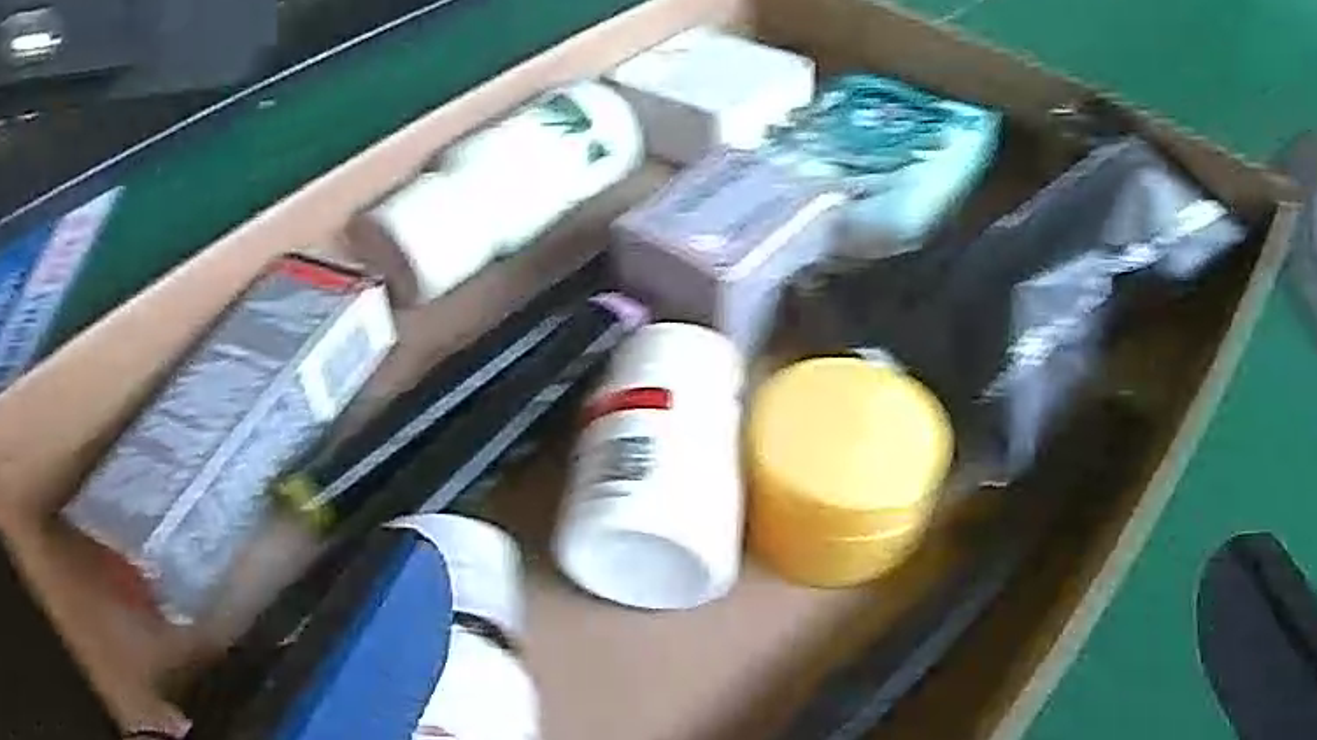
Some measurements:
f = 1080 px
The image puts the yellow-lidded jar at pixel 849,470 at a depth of 21cm.
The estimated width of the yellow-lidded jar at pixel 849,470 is 4cm.
